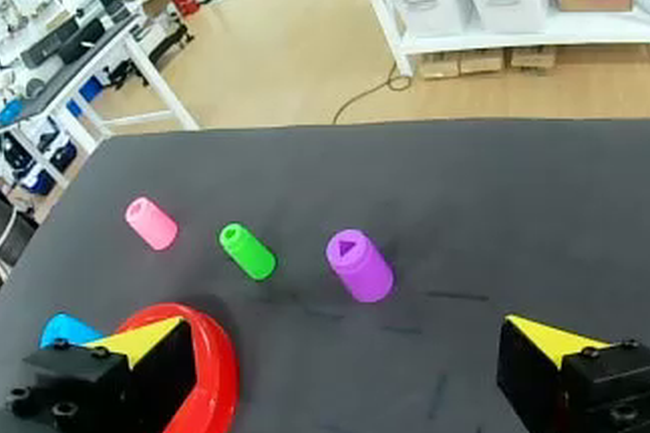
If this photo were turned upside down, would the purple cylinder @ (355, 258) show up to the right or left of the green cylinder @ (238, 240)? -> Left
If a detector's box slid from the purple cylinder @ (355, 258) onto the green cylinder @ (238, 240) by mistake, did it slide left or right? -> Left
